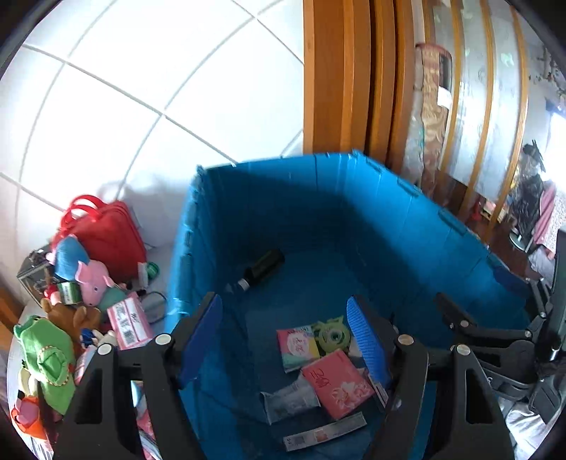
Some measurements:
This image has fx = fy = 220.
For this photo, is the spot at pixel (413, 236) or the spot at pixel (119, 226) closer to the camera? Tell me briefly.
Should be the spot at pixel (413, 236).
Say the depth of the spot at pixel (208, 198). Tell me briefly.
About 40.5 centimeters from the camera.
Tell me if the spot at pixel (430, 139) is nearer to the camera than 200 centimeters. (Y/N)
Y
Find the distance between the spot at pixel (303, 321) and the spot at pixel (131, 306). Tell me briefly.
39.4 centimeters or so.
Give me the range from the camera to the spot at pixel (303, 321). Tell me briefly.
Close to 47.2 centimeters.
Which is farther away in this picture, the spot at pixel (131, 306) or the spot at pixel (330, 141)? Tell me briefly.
Probably the spot at pixel (330, 141).
